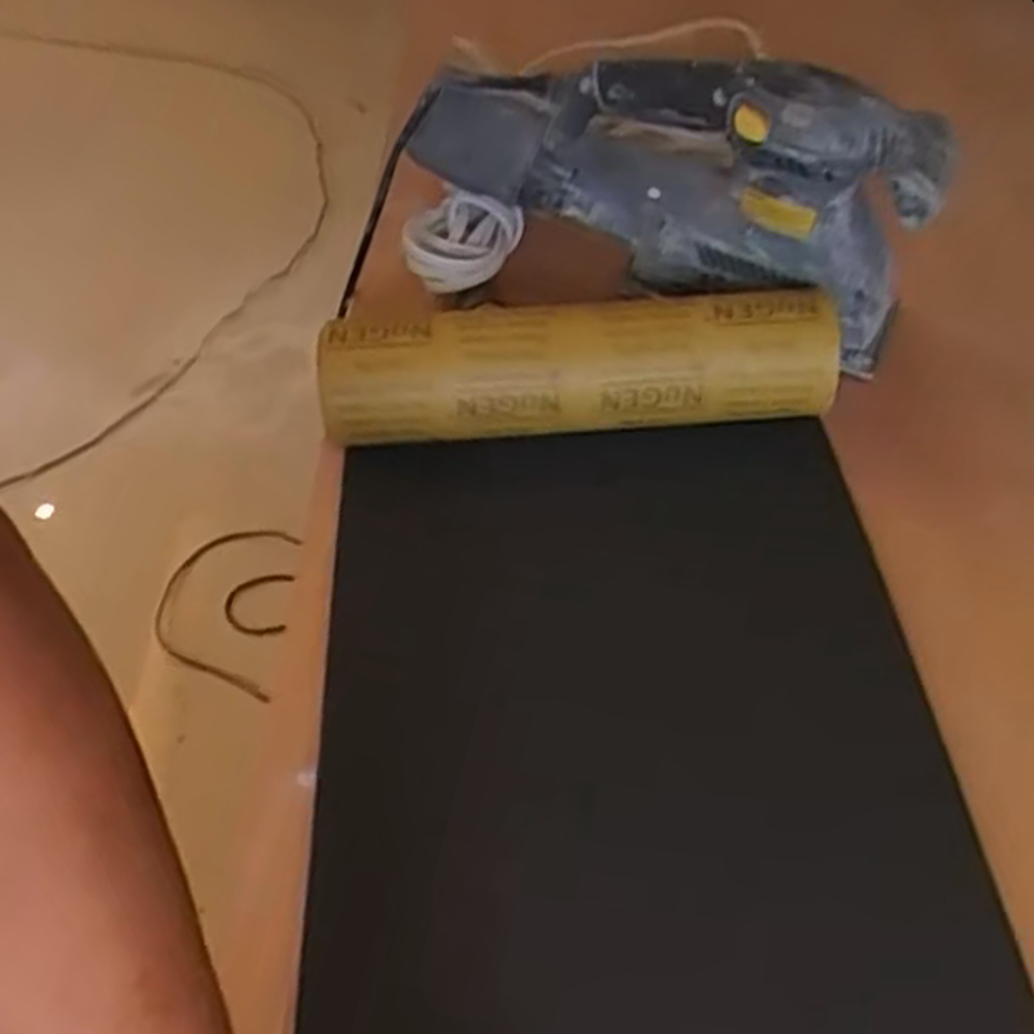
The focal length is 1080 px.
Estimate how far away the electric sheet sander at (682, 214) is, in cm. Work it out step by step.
Edge pixels: (421, 111), (936, 215)
Real span ≈ 34.7 cm
Span in pixels = √((936 - 421)² + (215 - 111)²) = 525 px
Depth = focal length × real span / span in pixels = 1080 × 34.7 / 525 = 71.4 cm
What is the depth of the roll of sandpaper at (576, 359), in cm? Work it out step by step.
Edge pixels: (316, 382), (839, 353)
Real span ≈ 32.2 cm
Span in pixels = √((839 - 316)² + (382 - 353)²) = 524 px
Depth = focal length × real span / span in pixels = 1080 × 32.2 / 524 = 66.4 cm
